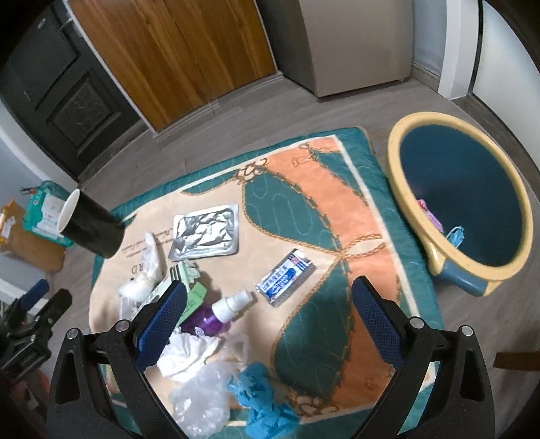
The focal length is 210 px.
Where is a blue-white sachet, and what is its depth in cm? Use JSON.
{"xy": [286, 278], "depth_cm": 19.6}
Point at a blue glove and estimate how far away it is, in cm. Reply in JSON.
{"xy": [263, 402], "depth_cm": 11.8}
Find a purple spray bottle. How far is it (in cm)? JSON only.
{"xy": [216, 312], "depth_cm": 17.8}
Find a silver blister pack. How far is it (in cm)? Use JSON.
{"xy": [205, 232], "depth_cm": 25.2}
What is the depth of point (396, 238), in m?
0.186
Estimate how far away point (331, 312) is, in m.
0.177
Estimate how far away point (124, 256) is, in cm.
28.1
